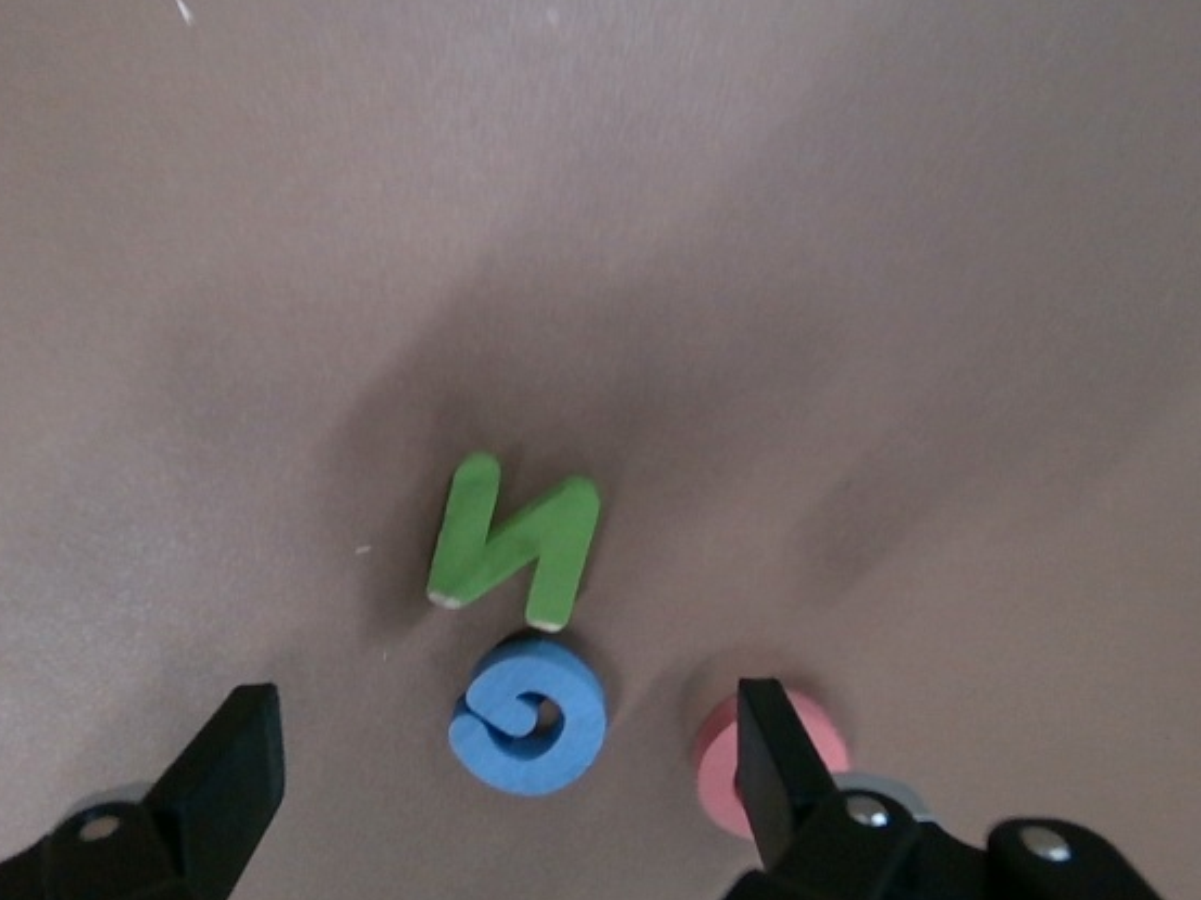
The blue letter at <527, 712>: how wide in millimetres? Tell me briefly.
Just about 31 mm.
